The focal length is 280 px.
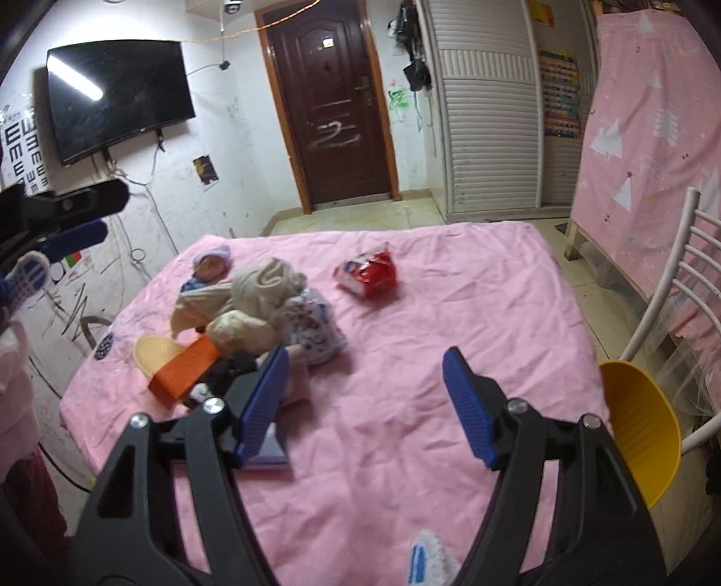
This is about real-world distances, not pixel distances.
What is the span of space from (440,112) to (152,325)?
1750 mm

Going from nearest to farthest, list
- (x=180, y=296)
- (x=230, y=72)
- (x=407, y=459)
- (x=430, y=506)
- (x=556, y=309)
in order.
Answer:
(x=430, y=506) < (x=407, y=459) < (x=556, y=309) < (x=180, y=296) < (x=230, y=72)

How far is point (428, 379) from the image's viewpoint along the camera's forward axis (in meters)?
0.174

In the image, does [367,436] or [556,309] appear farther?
[556,309]

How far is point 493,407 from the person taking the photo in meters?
0.073

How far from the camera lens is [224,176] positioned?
65.37 inches

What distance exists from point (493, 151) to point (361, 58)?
129.0 cm

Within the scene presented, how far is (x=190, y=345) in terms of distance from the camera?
17.9cm

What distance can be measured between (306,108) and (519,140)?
1692 millimetres

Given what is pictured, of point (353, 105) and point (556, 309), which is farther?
point (353, 105)

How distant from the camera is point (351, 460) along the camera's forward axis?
139 mm

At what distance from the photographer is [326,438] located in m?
0.154

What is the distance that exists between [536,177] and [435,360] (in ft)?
6.638

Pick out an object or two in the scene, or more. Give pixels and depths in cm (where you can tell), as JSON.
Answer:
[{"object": "yellow tub", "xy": [639, 432]}, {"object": "orange box", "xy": [184, 371], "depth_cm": 15.9}, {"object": "red wrapper", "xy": [367, 275], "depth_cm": 24.4}, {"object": "white metal chair", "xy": [662, 291]}]

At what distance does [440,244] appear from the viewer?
29.9 cm

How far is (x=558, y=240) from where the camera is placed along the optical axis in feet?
5.012

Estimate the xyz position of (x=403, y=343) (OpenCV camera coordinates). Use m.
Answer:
(0.029, 0.045, 0.208)

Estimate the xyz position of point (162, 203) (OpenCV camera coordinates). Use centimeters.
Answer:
(-101.2, -40.5, 107.5)
